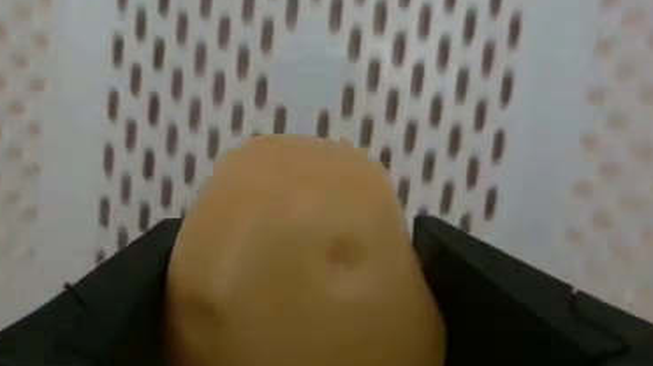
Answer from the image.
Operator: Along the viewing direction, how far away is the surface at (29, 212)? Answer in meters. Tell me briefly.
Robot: 0.130 metres.
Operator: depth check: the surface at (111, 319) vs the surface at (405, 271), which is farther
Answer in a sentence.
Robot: The surface at (405, 271) is more distant.
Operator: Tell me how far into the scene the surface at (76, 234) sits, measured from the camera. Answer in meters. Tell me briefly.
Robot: Close to 0.138 metres.
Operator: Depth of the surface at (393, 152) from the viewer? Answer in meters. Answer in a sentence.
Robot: That's 0.144 metres.
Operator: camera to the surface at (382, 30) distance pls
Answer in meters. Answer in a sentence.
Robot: It's about 0.143 metres away.
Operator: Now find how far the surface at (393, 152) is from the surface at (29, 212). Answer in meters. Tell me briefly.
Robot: roughly 0.090 metres
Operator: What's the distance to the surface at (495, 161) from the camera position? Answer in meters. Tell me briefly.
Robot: Looks like 0.147 metres.
